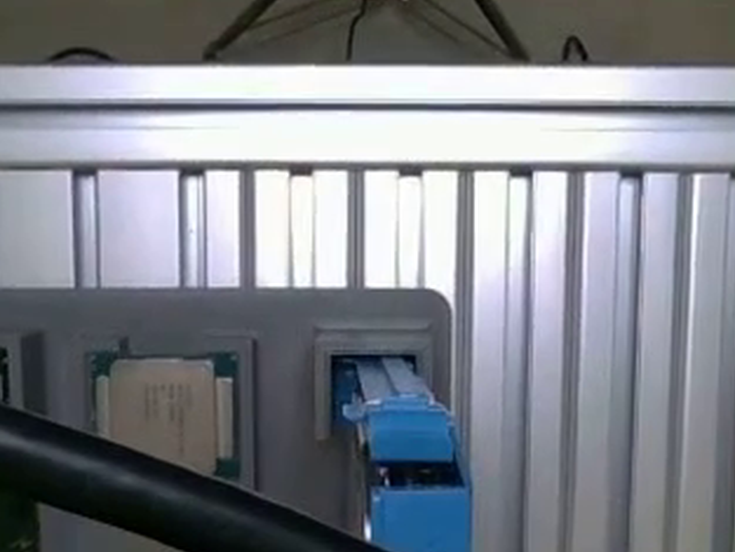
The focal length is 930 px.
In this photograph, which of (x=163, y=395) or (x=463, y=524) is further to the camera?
(x=163, y=395)

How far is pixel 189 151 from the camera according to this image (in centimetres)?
34.2

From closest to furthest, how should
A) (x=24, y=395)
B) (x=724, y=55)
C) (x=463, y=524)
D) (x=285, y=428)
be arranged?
(x=463, y=524)
(x=24, y=395)
(x=285, y=428)
(x=724, y=55)

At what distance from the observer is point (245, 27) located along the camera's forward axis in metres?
1.057

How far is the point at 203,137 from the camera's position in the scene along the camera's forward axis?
0.342 meters

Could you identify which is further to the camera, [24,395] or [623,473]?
[623,473]

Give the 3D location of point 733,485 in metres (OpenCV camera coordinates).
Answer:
(0.138, 0.079, 0.345)

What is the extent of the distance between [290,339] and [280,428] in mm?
32

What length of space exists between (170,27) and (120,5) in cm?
6.8

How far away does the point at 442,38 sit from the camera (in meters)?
1.127

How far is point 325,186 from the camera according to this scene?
343 mm

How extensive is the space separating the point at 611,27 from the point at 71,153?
101.1 centimetres

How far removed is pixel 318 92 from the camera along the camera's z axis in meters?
0.342

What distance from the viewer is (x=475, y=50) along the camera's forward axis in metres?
1.125

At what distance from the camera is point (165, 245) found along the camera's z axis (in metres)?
0.342

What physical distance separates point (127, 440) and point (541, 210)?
0.559 ft

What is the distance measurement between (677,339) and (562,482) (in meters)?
0.068

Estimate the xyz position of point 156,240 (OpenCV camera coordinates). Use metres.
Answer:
(-0.078, -0.013, 0.342)

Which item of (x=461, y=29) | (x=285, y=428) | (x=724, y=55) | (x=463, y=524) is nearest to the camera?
(x=463, y=524)

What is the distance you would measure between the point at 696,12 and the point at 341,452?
3.500ft

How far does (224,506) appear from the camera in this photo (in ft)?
0.254

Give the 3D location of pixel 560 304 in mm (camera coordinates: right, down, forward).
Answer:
(71, 11, 343)

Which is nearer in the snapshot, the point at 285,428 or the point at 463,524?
the point at 463,524
